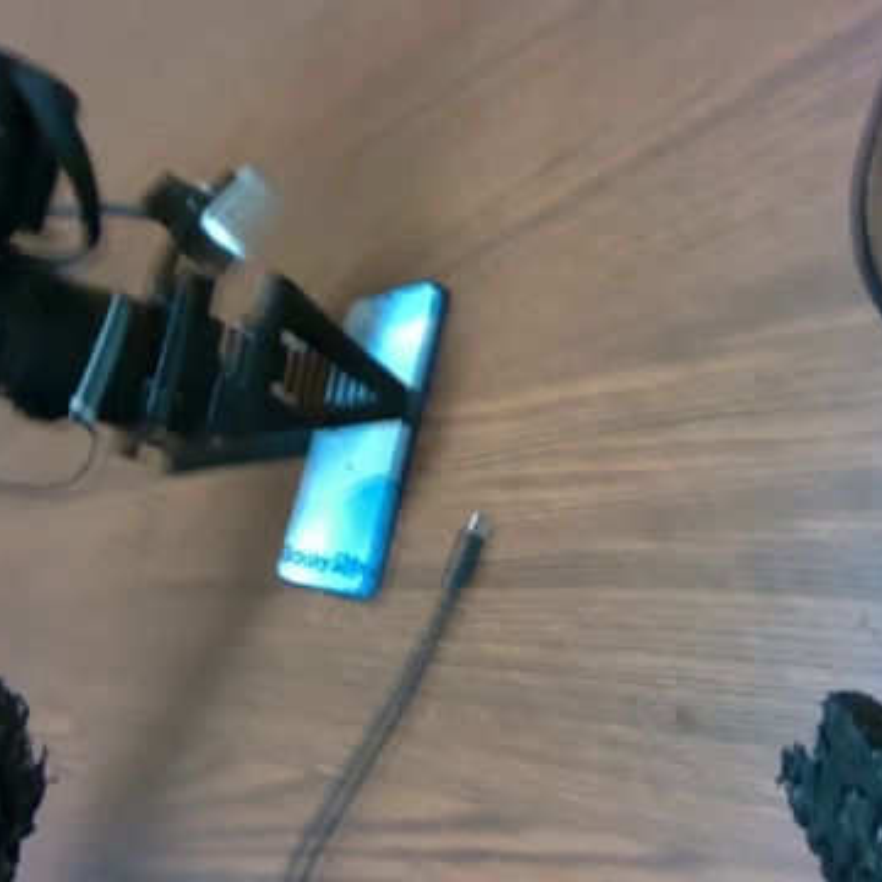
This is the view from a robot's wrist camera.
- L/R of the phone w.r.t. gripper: left
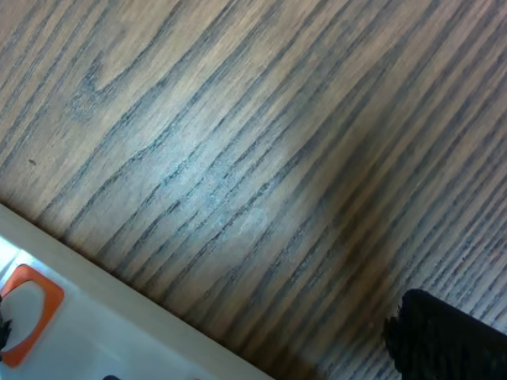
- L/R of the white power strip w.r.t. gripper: left
